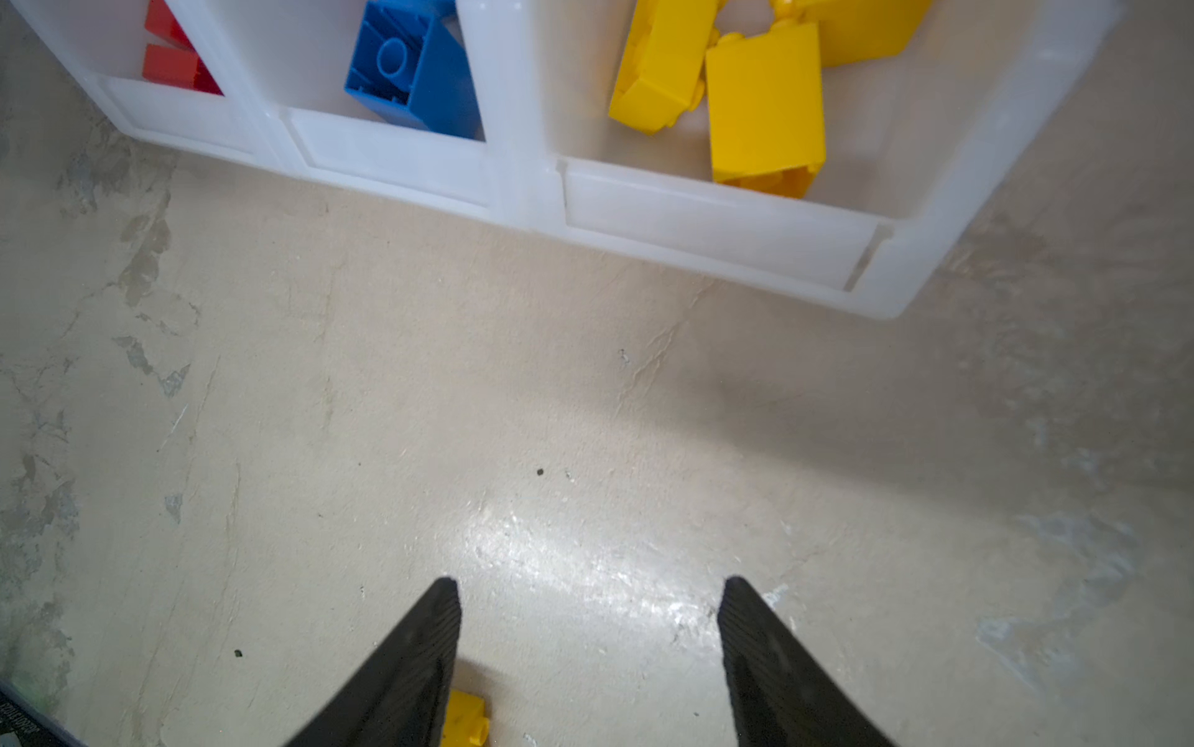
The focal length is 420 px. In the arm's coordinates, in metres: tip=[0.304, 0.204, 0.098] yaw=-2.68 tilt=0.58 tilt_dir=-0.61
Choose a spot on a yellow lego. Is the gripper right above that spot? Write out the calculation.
Yellow lego: at (661, 86)
Going straight down, the gripper lands at: (648, 504)
Error right in the picture ≈ 0.013 m
Error up in the picture ≈ 0.138 m
Picture right, in the arm's axes = (cos(yaw), sin(yaw)) = (cos(-2.68), sin(-2.68)) = (-0.895, -0.445)
Picture up, in the arm's axes = (-sin(yaw), cos(yaw)) = (0.445, -0.895)
Move = error right × picture right + error up × picture up = 0.013 × (-0.895, -0.445) + 0.138 × (0.445, -0.895) = (0.050, -0.129) m
New position = tip + move = (0.304, 0.204) + (0.050, -0.129) = (0.354, 0.075) m
Length of the move = √(0.050² + (-0.129)²) = 0.138 m
Lined up (within 0.02 m)? 0.138 ≥ 0.02, so no
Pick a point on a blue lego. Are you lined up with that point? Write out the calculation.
Blue lego: at (408, 73)
Going straight down, the gripper lands at: (648, 504)
Error right in the picture ≈ -0.082 m
Error up in the picture ≈ 0.158 m
Picture right, in the arm's axes = (cos(yaw), sin(yaw)) = (cos(-2.68), sin(-2.68)) = (-0.895, -0.445)
Picture up, in the arm's axes = (-sin(yaw), cos(yaw)) = (0.445, -0.895)
Move = error right × picture right + error up × picture up = -0.082 × (-0.895, -0.445) + 0.158 × (0.445, -0.895) = (0.144, -0.105) m
New position = tip + move = (0.304, 0.204) + (0.144, -0.105) = (0.448, 0.099) m
Length of the move = √(0.144² + (-0.105)²) = 0.178 m
Lined up (within 0.02 m)? 0.178 ≥ 0.02, so no
